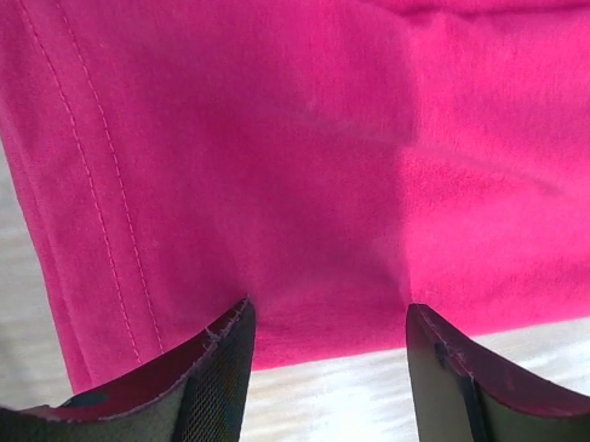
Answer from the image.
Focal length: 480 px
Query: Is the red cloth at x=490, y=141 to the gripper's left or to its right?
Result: right
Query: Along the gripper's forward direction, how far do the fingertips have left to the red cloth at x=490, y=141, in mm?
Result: 34 mm
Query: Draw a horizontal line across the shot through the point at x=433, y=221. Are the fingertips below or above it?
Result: below
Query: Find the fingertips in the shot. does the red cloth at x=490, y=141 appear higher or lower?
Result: higher
